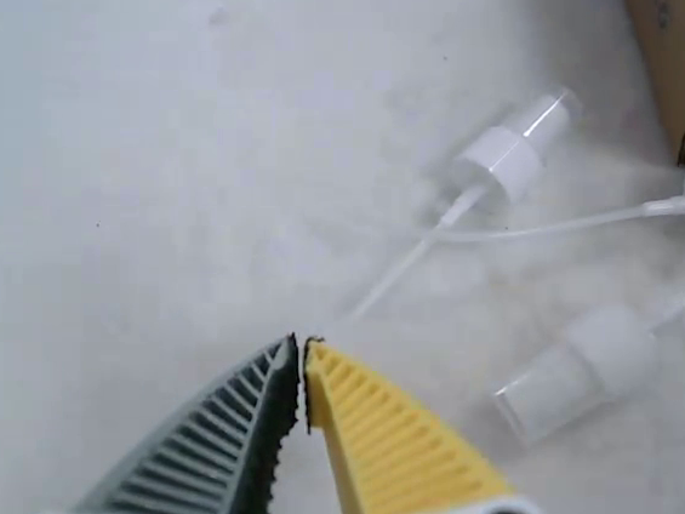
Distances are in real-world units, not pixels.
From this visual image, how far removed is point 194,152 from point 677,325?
0.185 meters

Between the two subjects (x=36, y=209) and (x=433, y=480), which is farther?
(x=36, y=209)

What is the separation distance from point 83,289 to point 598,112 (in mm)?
206

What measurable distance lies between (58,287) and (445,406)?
6.27 inches

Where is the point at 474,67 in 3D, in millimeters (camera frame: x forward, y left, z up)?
(215, -52, 74)

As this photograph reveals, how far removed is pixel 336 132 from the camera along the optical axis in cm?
21.7

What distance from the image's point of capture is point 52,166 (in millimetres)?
247

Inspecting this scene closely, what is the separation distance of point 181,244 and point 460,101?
0.122 m

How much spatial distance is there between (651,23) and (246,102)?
0.508 ft

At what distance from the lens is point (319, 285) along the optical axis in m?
0.194

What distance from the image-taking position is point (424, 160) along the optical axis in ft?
0.669

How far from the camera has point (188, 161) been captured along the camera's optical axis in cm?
22.9

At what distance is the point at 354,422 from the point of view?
0.338 feet

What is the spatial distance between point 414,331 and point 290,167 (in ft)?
0.273

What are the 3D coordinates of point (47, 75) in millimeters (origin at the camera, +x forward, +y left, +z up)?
(272, 148, 91)

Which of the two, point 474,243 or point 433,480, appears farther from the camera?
point 474,243

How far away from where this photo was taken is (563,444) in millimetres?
155

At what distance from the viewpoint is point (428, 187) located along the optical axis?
199 mm

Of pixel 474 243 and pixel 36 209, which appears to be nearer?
pixel 474 243

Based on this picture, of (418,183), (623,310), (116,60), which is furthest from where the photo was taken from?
(116,60)

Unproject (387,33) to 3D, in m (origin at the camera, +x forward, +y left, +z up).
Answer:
(0.230, -0.019, 0.095)

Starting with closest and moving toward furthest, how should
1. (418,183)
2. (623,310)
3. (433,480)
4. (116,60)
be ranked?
1. (433,480)
2. (623,310)
3. (418,183)
4. (116,60)

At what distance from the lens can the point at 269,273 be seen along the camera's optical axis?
201 mm
